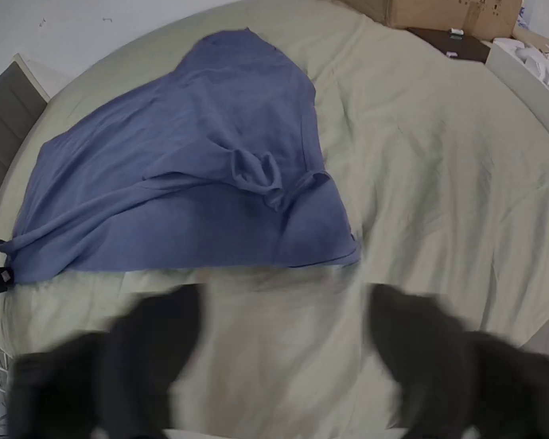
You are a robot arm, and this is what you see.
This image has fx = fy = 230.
Q: Could you estimate how far the point at 153,86 is from the camera? Use inches.
A: 13.6 inches
Q: Between the point at 199,121 and the point at 444,156, what's closest to the camera?
A: The point at 444,156
Q: camera to the point at 336,91 distance pls
Use inches.
A: 10.0 inches
Q: How far is the point at 153,86 located from the point at 197,137? Use inches.
A: 9.0 inches
